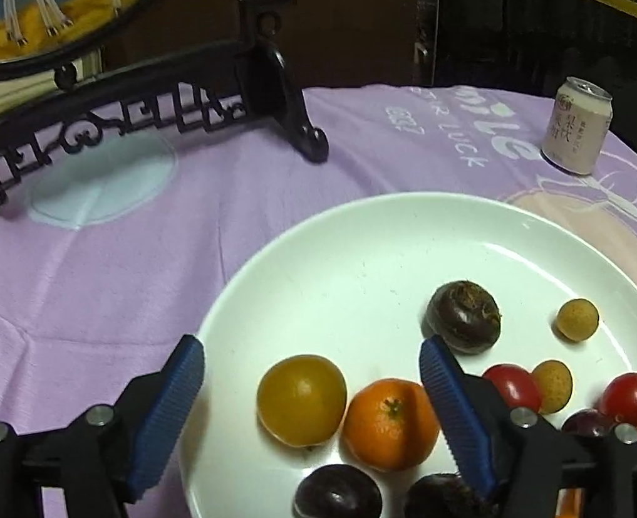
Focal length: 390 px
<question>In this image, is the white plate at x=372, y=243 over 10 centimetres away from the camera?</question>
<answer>Yes.</answer>
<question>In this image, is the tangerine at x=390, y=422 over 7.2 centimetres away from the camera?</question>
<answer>Yes.</answer>
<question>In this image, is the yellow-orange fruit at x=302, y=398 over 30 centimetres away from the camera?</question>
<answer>No.</answer>
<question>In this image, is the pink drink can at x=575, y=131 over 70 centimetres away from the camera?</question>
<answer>No.</answer>
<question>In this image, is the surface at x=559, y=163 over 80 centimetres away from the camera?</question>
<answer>No.</answer>
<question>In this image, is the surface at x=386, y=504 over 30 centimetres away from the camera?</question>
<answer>No.</answer>
